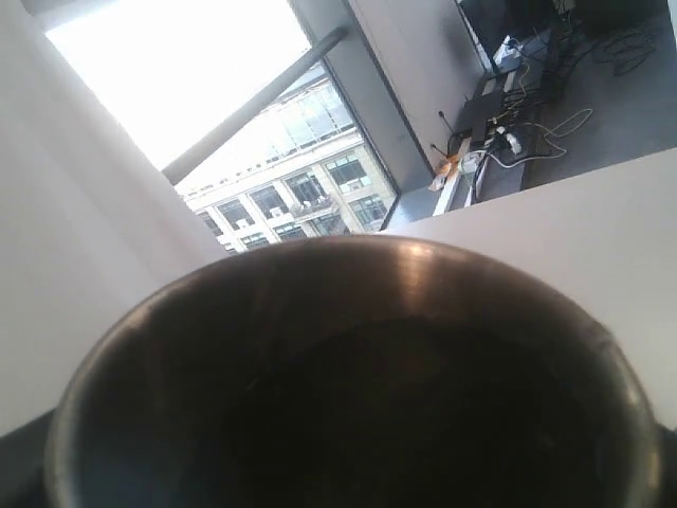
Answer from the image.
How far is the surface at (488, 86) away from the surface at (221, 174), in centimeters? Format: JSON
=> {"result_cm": 168}
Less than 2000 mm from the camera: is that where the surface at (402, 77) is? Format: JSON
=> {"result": false}
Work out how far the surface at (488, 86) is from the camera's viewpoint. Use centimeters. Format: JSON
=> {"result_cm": 310}
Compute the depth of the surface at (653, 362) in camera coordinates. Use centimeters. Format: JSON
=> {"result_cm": 34}
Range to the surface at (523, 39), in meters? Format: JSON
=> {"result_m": 3.20}
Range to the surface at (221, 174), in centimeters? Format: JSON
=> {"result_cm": 248}
